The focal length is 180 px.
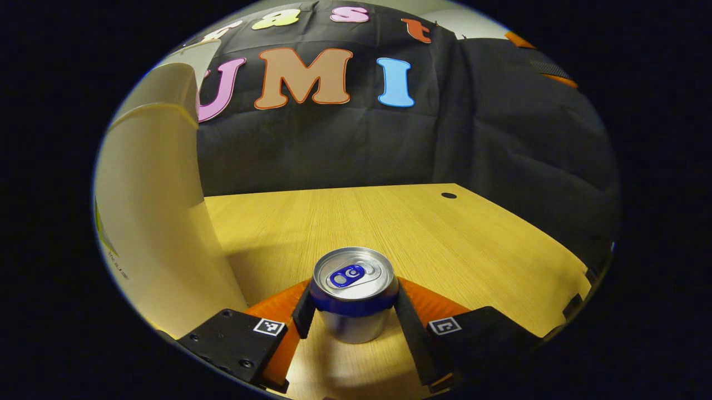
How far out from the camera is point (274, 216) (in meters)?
0.41

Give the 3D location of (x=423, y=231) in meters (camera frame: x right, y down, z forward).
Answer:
(0.147, 0.073, 0.355)

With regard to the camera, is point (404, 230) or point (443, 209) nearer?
point (404, 230)

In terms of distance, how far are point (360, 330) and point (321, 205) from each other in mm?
412

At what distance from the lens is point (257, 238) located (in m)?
0.32

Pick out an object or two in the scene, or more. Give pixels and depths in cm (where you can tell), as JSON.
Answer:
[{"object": "pop can", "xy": [354, 293], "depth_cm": 9.8}, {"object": "garbage bin", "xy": [156, 221]}, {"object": "desk", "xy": [389, 221], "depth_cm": 40.0}]

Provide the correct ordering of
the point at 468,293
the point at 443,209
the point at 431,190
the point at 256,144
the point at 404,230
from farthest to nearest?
the point at 431,190
the point at 256,144
the point at 443,209
the point at 404,230
the point at 468,293

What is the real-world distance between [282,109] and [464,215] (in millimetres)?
684

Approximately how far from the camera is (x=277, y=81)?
1.390 ft

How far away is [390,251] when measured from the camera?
0.29m

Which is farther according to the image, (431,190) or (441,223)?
(431,190)

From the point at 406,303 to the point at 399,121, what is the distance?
669 mm

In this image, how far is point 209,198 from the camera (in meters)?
0.53

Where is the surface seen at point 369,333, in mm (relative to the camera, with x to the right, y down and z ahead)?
(12, 129, 111)

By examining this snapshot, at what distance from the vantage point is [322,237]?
33.6cm

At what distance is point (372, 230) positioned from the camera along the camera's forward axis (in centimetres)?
36.1

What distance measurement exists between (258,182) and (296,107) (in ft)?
1.12

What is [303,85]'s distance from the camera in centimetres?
46.3
